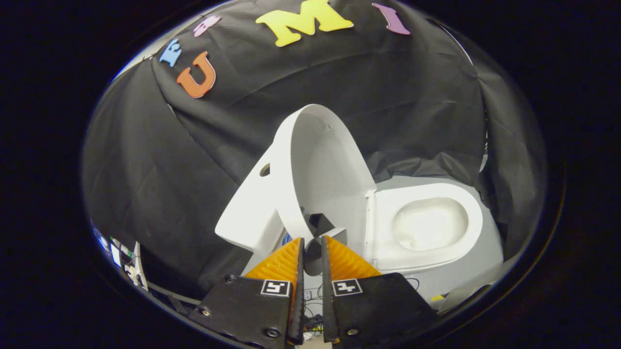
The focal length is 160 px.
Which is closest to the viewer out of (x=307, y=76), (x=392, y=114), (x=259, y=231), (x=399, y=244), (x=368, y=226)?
(x=259, y=231)

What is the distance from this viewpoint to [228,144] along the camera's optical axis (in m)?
0.839

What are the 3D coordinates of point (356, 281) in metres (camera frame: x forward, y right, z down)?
(0.064, 0.022, 0.065)

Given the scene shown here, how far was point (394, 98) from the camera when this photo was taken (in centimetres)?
65.4

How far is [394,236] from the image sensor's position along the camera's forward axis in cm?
37.9

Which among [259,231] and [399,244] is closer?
[259,231]

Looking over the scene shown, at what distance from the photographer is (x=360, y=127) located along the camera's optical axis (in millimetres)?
825

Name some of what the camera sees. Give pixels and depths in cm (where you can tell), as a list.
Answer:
- toilet lid (322, 170)
- open toilet seat (427, 225): 40.9 cm

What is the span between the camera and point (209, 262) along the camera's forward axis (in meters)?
0.703

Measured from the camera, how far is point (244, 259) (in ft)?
3.011

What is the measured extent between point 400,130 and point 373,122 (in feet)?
0.658

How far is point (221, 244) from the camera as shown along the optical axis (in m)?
0.818

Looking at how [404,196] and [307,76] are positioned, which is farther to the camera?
[307,76]

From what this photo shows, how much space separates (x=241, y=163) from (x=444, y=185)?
1056 millimetres

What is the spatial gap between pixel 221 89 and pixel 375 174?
1193 millimetres

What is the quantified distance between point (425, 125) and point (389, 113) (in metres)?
0.261

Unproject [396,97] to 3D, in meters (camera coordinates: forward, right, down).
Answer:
(0.647, 0.434, -0.487)

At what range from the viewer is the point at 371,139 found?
888 mm
